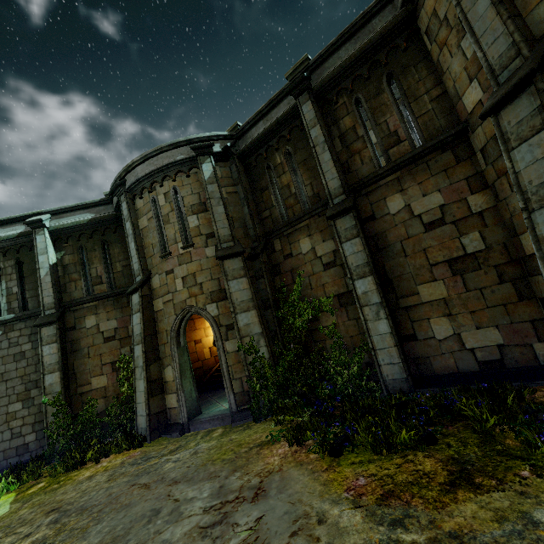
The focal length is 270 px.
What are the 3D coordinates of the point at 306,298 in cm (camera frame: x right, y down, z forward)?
(116, 90, 914)

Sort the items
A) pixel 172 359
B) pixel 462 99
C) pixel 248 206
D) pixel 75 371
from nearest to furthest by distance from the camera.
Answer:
pixel 462 99 < pixel 172 359 < pixel 248 206 < pixel 75 371

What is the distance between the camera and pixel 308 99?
8.79 metres

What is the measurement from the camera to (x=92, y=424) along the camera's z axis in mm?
10258

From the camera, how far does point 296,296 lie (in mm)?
9297

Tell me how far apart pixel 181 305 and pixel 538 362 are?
9823 millimetres

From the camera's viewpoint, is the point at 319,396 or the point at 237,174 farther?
the point at 237,174

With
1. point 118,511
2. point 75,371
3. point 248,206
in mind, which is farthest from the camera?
point 75,371

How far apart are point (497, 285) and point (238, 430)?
7.63m

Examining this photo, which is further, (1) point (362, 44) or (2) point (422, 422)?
(1) point (362, 44)

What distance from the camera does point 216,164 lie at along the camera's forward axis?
1090 cm

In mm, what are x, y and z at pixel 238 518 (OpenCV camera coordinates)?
(-487, 3580, 3943)

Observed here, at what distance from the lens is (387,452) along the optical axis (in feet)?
14.8

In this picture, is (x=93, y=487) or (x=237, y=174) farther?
(x=237, y=174)

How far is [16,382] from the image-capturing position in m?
10.9

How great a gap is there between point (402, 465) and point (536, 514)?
1582mm

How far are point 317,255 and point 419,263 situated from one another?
10.0 feet

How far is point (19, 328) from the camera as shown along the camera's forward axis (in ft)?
37.7

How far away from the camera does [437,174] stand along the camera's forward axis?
6.98m

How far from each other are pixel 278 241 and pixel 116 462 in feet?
27.7

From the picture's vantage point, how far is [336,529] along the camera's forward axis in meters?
3.26

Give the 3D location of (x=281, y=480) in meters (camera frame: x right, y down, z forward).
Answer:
(0.16, 3.51, 4.57)

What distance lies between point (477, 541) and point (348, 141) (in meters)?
8.90
